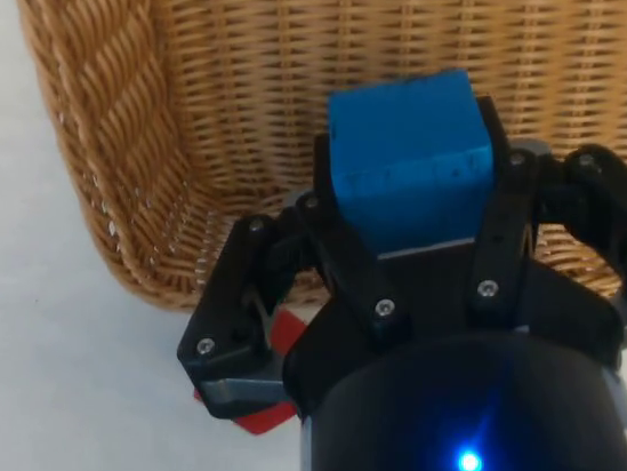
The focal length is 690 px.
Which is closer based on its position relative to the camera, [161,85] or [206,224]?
[161,85]

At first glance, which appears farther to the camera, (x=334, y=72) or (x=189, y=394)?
(x=189, y=394)

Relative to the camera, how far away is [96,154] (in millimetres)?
267

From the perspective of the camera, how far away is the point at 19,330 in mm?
422

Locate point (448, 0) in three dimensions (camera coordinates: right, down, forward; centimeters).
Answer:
(5.3, -9.3, 27.7)

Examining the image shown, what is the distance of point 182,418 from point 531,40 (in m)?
0.324

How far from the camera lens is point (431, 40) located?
0.940 ft

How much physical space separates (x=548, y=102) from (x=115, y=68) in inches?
7.09

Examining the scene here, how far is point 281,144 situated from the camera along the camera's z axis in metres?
0.321

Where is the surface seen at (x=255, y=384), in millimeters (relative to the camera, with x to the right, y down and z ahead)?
(-13, 33, 154)

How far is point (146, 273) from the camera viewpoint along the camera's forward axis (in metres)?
0.303

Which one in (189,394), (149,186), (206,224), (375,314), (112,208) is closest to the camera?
(375,314)

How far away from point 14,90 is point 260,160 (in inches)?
4.61

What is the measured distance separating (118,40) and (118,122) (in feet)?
0.102

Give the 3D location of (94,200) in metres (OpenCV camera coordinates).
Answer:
(-0.088, -0.014, 0.281)

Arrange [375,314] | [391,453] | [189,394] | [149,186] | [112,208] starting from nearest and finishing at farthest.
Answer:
[391,453]
[375,314]
[112,208]
[149,186]
[189,394]

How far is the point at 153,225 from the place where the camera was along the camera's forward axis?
12.07 inches

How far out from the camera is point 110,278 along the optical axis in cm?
39.3

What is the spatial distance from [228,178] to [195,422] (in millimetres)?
208

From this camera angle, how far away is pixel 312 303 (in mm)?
317

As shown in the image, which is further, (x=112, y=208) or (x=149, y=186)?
(x=149, y=186)

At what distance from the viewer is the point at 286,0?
280 mm

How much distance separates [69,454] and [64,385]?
76mm
